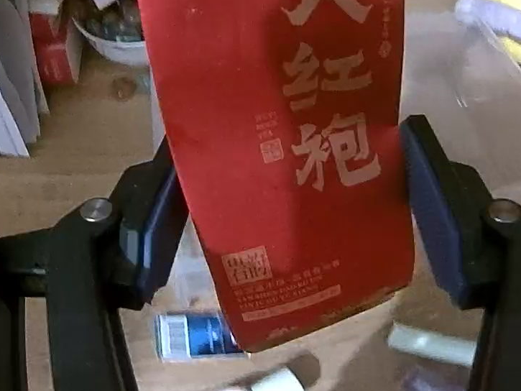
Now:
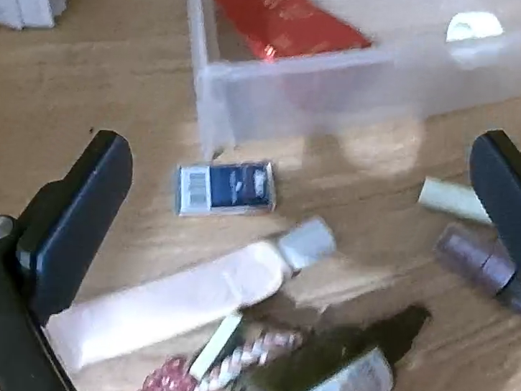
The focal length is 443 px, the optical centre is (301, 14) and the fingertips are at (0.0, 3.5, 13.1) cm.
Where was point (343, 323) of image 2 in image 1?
out of view
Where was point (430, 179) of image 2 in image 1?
[399, 325]
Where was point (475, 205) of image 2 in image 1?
[440, 349]
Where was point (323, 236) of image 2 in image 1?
[292, 384]
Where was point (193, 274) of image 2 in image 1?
out of view
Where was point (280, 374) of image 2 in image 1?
out of view
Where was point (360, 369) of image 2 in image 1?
out of view
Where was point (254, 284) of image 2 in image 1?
out of view
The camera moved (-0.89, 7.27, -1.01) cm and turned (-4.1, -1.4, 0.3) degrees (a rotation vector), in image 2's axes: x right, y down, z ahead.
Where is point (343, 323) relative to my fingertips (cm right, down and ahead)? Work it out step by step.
In image 1: out of view, so can't triangulate
Estimated depth ≈ 17.2 cm
Right of the camera ≈ 2.0 cm
Down from the camera ≈ 14.7 cm
From the fingertips = (right, down, depth) − fingertips = (2.0, 14.7, 17.2) − (0.0, 3.5, 13.1) = (2.0, 11.2, 4.1) cm
Between the fingers? no
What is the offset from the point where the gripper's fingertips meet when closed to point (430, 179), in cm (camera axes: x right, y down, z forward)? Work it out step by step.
In image 1: (399, 325)
Lens distortion: too large to triangulate
Estimated depth ≈ 22.7 cm
Right of the camera ≈ 7.2 cm
Down from the camera ≈ 9.2 cm
From the fingertips = (right, down, depth) − fingertips = (7.2, 9.2, 22.7) − (0.0, 3.5, 13.1) = (7.2, 5.7, 9.6) cm
Between the fingers? no
